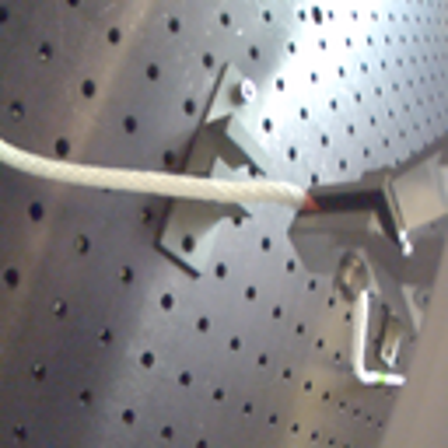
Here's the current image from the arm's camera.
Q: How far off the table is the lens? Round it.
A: approximately 17 cm
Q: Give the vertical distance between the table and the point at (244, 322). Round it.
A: approximately 0 cm
